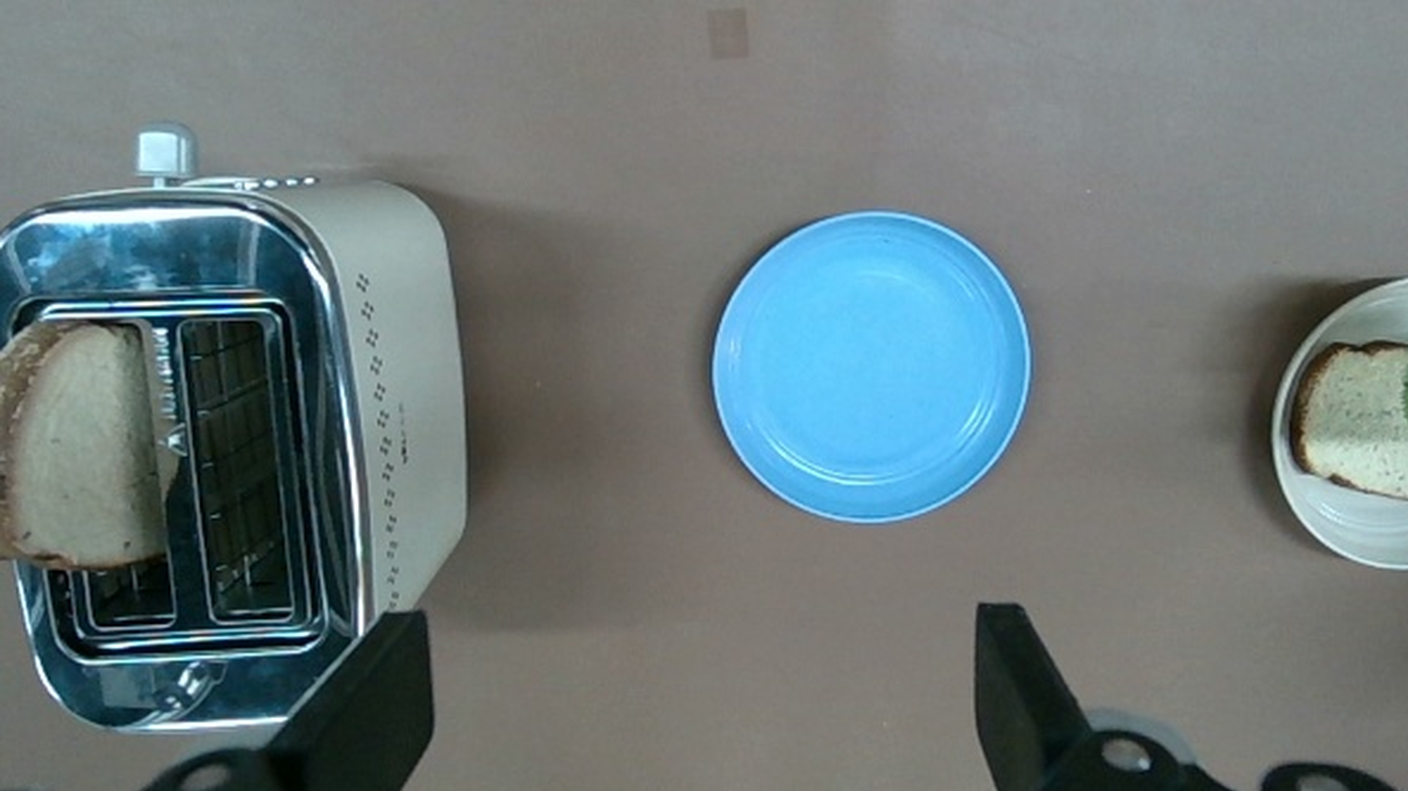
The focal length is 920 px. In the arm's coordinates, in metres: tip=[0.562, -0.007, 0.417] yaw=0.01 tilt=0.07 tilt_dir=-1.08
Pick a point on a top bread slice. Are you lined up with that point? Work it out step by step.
Top bread slice: pixel (81, 492)
Spot straight below the gripper: (729, 273)
Error right in the picture ≈ -0.269 m
Error up in the picture ≈ -0.054 m
Picture right, in the arm's axes = (cos(yaw), sin(yaw)) = (cos(0.01), sin(0.01)) = (1.000, 0.010)
Picture up, in the arm's axes = (-sin(yaw), cos(yaw)) = (-0.010, 1.000)
Move = error right × picture right + error up × picture up = -0.269 × (1.000, 0.010) + (-0.054) × (-0.010, 1.000) = (-0.268, -0.057) m
New position = tip + move = (0.562, -0.007) + (-0.268, -0.057) = (0.294, -0.064) m
Length of the move = √((-0.268)² + (-0.057)²) = 0.274 m
Lined up (within 0.02 m)? 0.274 ≥ 0.02, so no
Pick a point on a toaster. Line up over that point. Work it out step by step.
Toaster: pixel (288, 302)
Spot straight below the gripper: (729, 273)
Error right in the picture ≈ -0.188 m
Error up in the picture ≈ 0.019 m, after correcting for the viewing angle (in raw pixels, the point is below the landing spot)
Picture right, in the arm's axes = (cos(yaw), sin(yaw)) = (cos(0.01), sin(0.01)) = (1.000, 0.010)
Picture up, in the arm's axes = (-sin(yaw), cos(yaw)) = (-0.010, 1.000)
Move = error right × picture right + error up × picture up = -0.188 × (1.000, 0.010) + 0.019 × (-0.010, 1.000) = (-0.188, 0.017) m
New position = tip + move = (0.562, -0.007) + (-0.188, 0.017) = (0.374, 0.010) m
Length of the move = √((-0.188)² + 0.017²) = 0.189 m
Lined up to begin with (within 0.02 m)? 0.189 ≥ 0.02, so no
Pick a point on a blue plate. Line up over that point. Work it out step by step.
Blue plate: pixel (872, 338)
Spot straight below the gripper: (729, 273)
Error right in the picture ≈ 0.091 m
Error up in the picture ≈ -0.042 m
Picture right, in the arm's axes = (cos(yaw), sin(yaw)) = (cos(0.01), sin(0.01)) = (1.000, 0.010)
Picture up, in the arm's axes = (-sin(yaw), cos(yaw)) = (-0.010, 1.000)
Move = error right × picture right + error up × picture up = 0.091 × (1.000, 0.010) + (-0.042) × (-0.010, 1.000) = (0.091, -0.041) m
New position = tip + move = (0.562, -0.007) + (0.091, -0.041) = (0.653, -0.048) m
Length of the move = √(0.091² + (-0.041)²) = 0.100 m
Lined up to begin with (within 0.02 m)? 0.100 ≥ 0.02, so no
